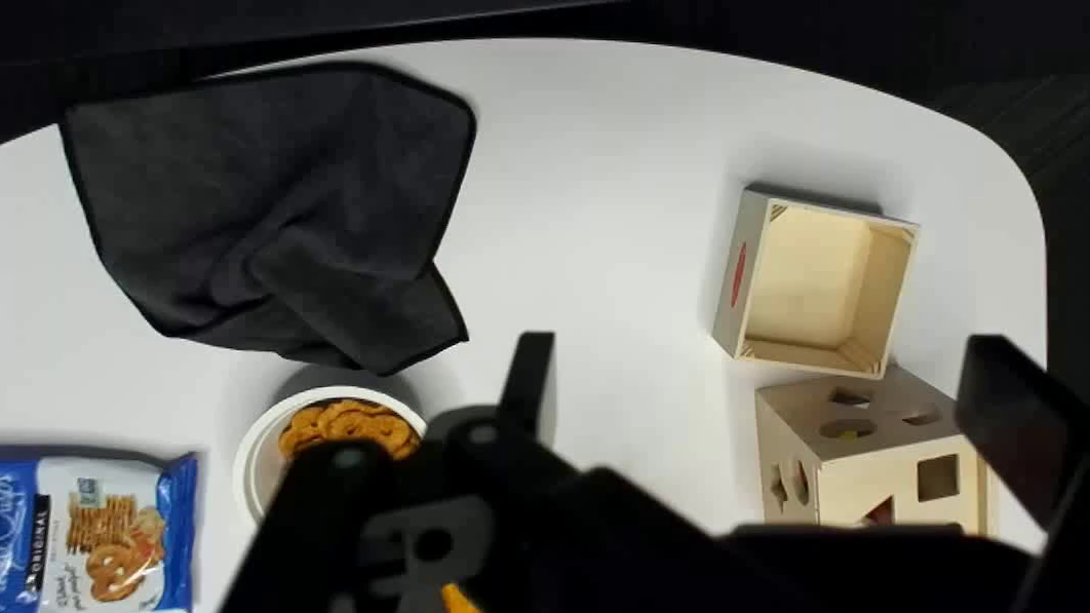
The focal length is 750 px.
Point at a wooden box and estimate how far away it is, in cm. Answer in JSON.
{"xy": [818, 257], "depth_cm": 65.3}
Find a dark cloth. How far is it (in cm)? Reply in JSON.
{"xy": [266, 180], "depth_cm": 56.4}
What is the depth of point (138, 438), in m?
0.60
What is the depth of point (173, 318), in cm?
55.7
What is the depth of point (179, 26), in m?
0.46
